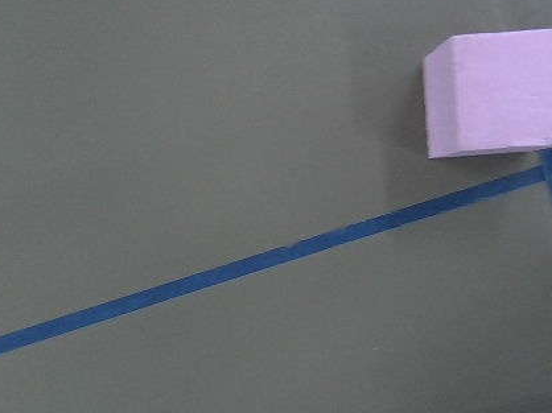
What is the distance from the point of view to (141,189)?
370mm

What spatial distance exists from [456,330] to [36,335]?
25.3 centimetres

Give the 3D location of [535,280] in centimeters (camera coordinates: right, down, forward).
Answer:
(16.0, 4.6, 37.3)

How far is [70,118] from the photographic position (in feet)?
1.211

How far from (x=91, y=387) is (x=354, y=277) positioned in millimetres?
170

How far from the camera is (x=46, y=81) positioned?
36.9cm

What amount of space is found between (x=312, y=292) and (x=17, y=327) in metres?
0.176

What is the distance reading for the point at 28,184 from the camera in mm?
369

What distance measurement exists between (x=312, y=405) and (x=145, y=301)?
119mm

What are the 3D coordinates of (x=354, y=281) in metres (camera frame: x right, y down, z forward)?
(0.048, 0.046, 0.372)

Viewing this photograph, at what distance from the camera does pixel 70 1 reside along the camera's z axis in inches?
14.49

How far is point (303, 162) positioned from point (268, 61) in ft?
0.213

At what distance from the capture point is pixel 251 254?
0.372m

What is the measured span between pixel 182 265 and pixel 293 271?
0.067m

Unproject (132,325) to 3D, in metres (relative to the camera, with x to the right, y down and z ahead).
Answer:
(-0.085, 0.071, 0.371)

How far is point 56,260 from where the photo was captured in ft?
1.215

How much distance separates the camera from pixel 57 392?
373 mm

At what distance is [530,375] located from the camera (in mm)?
375
